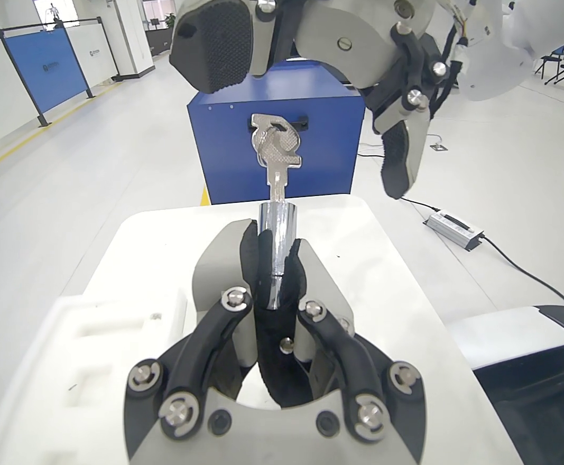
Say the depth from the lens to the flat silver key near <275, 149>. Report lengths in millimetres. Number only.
145
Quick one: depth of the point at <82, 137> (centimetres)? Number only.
278.4
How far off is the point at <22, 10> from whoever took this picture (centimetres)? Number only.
344.3
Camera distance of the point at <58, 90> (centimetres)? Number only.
350.8
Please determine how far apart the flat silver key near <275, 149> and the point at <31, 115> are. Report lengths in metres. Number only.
4.595
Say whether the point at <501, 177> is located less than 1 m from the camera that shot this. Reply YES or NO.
NO
